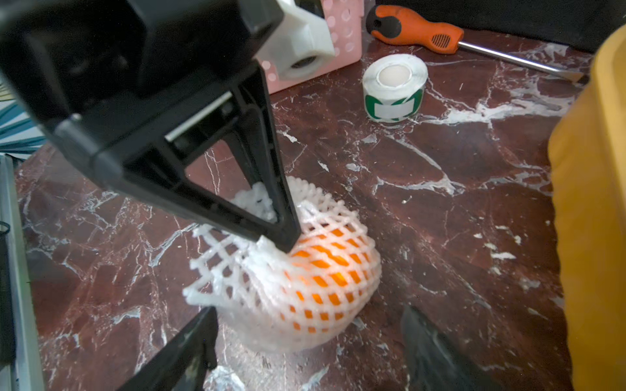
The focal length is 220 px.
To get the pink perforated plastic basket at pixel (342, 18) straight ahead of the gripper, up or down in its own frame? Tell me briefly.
The gripper should go up.

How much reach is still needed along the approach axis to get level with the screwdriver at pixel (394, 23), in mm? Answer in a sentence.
Along the tool axis, the screwdriver at pixel (394, 23) sits beyond the tool tip by 216 millimetres.

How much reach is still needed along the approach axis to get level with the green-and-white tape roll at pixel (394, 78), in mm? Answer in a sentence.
Along the tool axis, the green-and-white tape roll at pixel (394, 78) sits beyond the tool tip by 156 millimetres.

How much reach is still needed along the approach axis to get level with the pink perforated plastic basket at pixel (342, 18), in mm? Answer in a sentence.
Along the tool axis, the pink perforated plastic basket at pixel (342, 18) sits beyond the tool tip by 193 millimetres.

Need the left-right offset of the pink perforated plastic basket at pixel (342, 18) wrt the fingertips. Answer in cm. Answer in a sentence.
The left/right gap between the gripper fingers and the pink perforated plastic basket at pixel (342, 18) measures 3.1 centimetres to the right.

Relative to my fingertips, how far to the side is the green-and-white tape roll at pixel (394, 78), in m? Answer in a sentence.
The lateral move that lines the hand up with the green-and-white tape roll at pixel (394, 78) is 0.076 metres to the right.

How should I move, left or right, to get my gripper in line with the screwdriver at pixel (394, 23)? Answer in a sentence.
Compared with the jaws, the screwdriver at pixel (394, 23) is off to the right.

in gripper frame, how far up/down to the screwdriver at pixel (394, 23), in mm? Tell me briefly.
It's 133 millimetres up in the gripper's frame.

